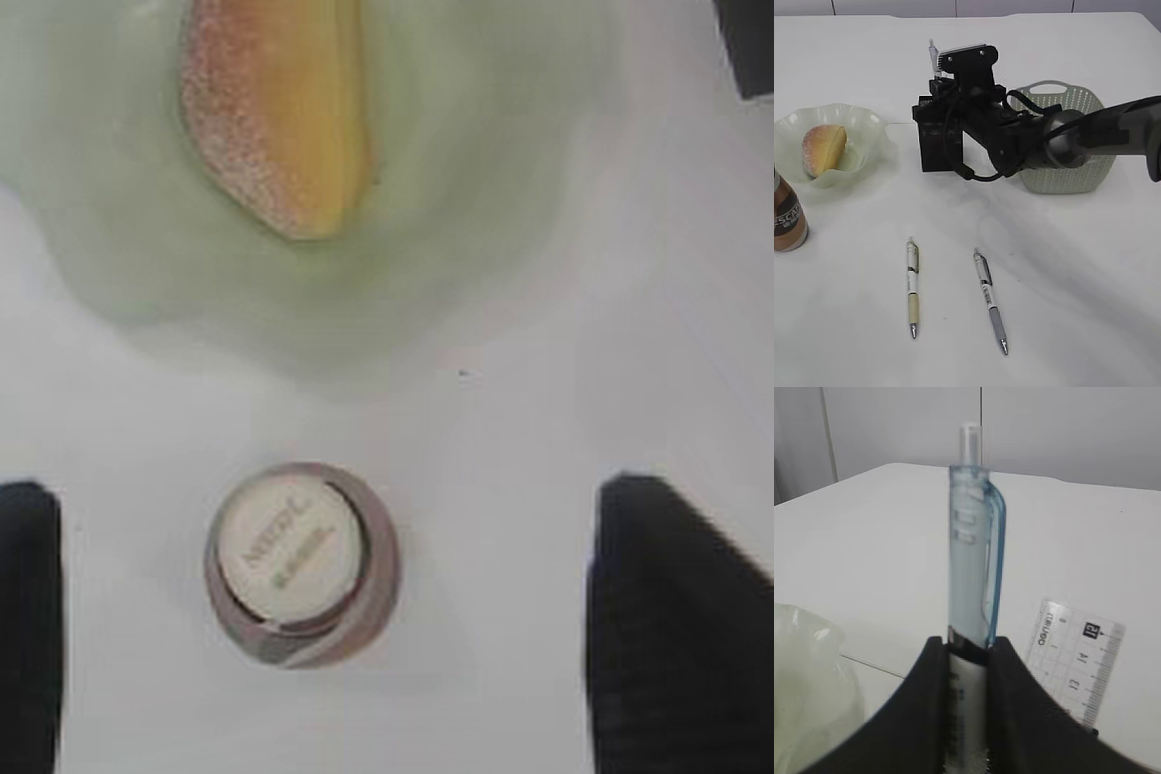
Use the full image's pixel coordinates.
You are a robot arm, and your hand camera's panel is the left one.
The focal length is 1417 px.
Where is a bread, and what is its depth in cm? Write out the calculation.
Pixel: (278, 70)
Endpoints: (181, 82), (366, 69)
Span in pixels = sqrt((366 - 181)^2 + (82 - 69)^2) = 185 px
Real span: about 6.2 cm
Depth = focal length * real span / span in pixels = 1417 * 6.2 / 185 = 47.5 cm
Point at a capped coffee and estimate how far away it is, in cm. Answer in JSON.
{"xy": [304, 564], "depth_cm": 31.7}
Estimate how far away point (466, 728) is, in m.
0.462
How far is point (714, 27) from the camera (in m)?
0.531
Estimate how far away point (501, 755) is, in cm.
45.9
